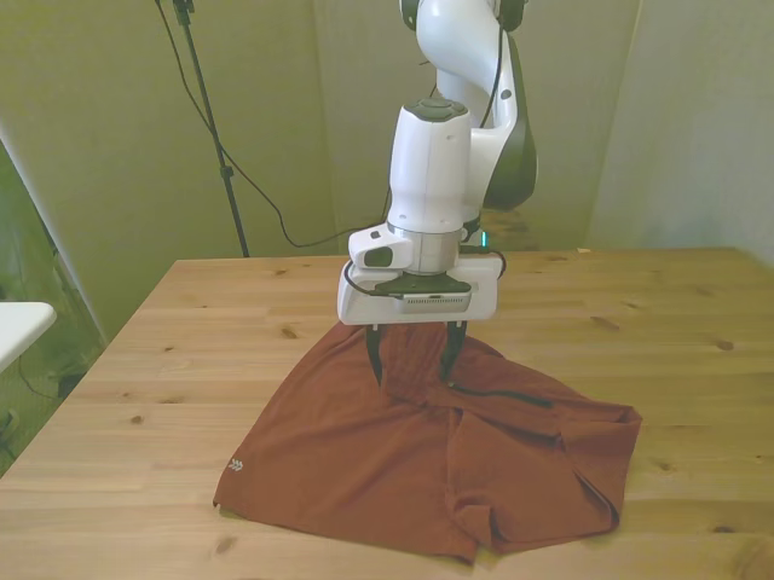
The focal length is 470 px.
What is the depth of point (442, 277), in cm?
56.9
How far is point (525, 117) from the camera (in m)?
0.587
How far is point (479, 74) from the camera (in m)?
0.650
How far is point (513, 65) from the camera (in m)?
0.614
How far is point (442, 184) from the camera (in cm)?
49.2
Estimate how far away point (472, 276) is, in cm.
57.5
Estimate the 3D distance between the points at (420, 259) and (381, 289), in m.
0.067
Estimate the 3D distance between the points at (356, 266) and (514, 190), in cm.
20.9
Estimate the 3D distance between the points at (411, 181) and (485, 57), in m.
0.256
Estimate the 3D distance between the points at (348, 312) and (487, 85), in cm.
37.1
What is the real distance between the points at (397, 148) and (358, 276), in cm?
14.8
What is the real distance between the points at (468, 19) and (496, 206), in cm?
25.8
